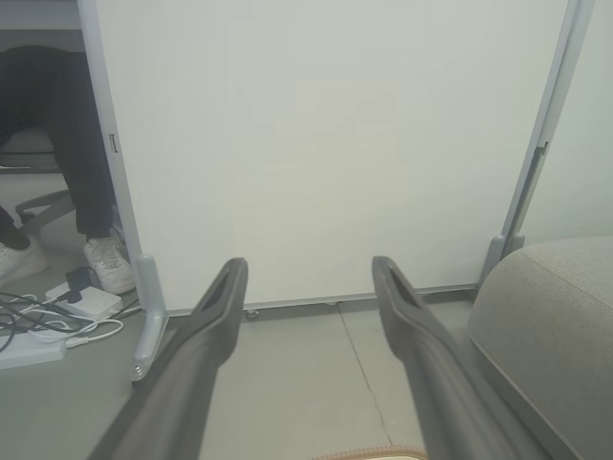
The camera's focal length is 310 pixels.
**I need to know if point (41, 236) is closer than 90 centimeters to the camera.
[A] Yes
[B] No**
[B] No

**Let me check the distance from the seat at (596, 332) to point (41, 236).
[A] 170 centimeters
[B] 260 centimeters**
[A] 170 centimeters

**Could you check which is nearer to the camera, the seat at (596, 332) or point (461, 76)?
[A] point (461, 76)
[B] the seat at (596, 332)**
[B] the seat at (596, 332)

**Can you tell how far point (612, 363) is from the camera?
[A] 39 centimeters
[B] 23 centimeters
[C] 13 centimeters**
[A] 39 centimeters

